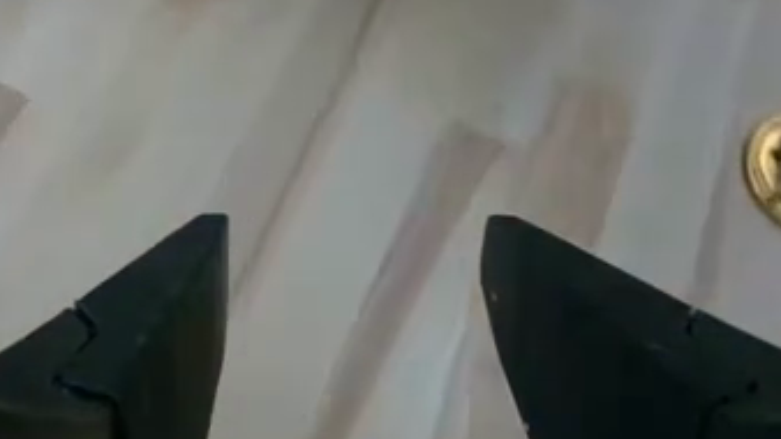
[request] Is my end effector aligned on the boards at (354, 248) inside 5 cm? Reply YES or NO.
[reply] NO
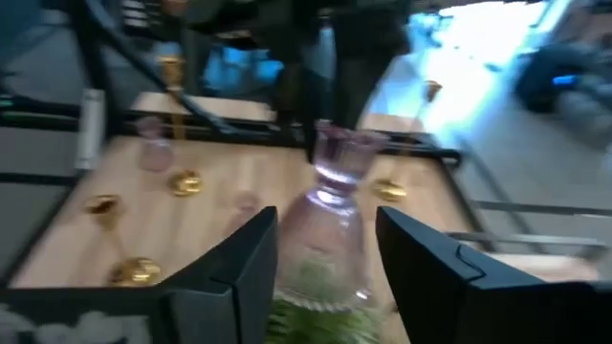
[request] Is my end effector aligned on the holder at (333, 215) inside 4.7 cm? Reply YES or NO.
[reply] YES
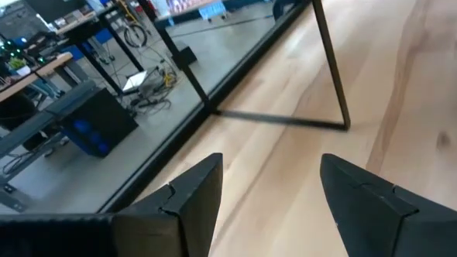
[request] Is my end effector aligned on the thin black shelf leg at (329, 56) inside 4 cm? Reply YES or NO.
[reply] NO
